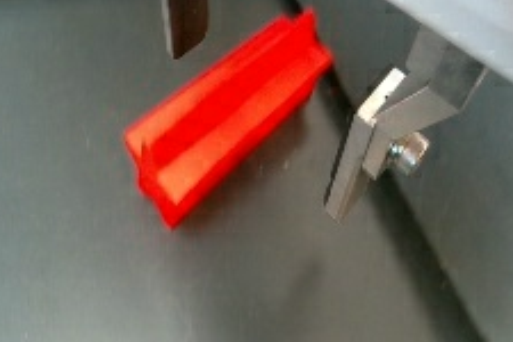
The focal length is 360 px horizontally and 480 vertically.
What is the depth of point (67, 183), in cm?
15.8
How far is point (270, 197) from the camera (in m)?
0.164
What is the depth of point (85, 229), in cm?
14.8
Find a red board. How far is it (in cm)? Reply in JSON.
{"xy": [188, 144], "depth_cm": 14.4}
